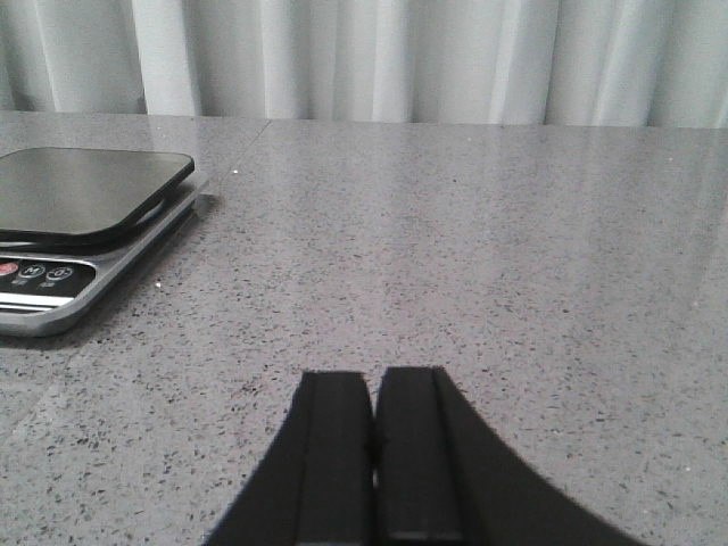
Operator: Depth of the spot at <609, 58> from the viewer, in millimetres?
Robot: 659
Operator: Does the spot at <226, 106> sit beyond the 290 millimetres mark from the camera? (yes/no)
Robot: Yes.
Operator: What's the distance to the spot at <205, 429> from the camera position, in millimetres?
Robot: 224
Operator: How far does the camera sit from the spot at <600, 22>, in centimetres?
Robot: 65.0
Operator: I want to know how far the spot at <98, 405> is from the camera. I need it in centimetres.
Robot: 23.5
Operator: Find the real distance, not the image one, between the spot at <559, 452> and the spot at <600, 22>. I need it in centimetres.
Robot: 59.0
